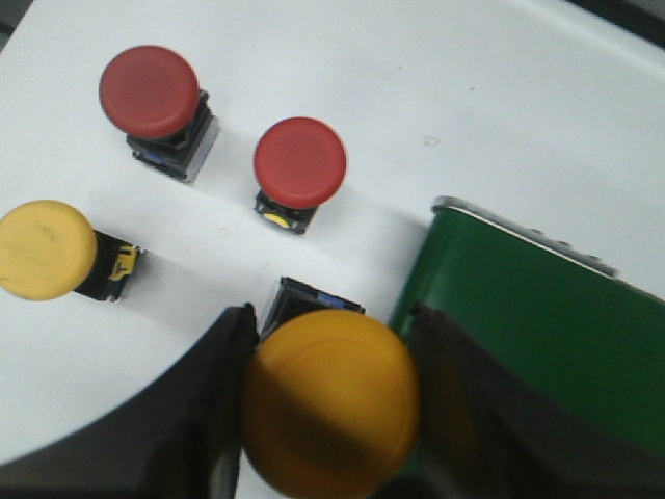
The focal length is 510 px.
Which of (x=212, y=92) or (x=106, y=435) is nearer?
(x=106, y=435)

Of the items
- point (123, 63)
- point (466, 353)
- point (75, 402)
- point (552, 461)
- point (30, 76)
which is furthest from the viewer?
point (30, 76)

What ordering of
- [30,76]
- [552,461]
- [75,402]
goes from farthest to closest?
1. [30,76]
2. [75,402]
3. [552,461]

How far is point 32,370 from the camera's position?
0.253 m

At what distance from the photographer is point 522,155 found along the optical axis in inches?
11.73

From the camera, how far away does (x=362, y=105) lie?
0.292 meters

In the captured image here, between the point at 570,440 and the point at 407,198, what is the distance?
0.725ft

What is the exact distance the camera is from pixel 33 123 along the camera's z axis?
271 millimetres

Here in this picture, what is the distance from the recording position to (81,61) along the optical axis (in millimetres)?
278

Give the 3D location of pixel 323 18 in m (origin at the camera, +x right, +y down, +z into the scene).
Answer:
(-0.006, -0.121, 0.298)

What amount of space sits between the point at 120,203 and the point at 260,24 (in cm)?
12.7

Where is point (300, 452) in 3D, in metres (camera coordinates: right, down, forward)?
(-0.006, 0.045, 0.102)

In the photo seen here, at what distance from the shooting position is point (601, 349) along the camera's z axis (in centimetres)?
21.4

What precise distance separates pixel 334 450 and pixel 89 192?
8.60 inches

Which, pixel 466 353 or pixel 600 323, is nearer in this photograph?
pixel 466 353

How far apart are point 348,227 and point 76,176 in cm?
14.6

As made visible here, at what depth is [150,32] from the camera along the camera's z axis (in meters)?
0.285

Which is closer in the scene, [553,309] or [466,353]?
[466,353]

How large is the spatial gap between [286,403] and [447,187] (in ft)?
0.684

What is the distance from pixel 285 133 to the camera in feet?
0.681

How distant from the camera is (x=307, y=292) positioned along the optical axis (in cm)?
17.8

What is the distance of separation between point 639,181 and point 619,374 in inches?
5.50

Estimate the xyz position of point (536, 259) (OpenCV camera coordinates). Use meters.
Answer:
(0.086, 0.014, 0.216)
